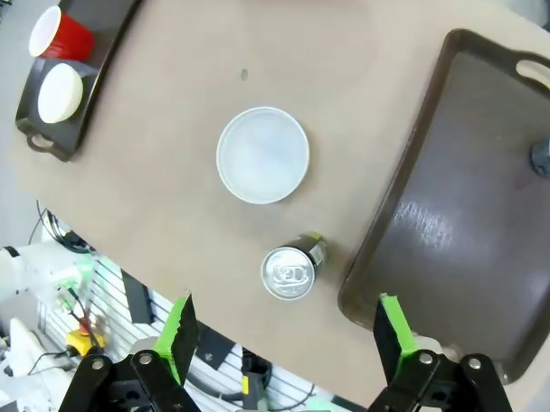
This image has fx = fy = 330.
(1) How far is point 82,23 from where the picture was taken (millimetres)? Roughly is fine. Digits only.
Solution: 526
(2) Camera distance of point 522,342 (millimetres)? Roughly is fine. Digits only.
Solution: 322
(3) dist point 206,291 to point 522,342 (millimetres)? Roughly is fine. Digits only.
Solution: 455
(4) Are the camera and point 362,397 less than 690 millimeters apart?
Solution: yes
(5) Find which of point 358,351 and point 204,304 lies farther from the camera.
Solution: point 204,304
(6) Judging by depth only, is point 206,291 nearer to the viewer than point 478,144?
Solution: no
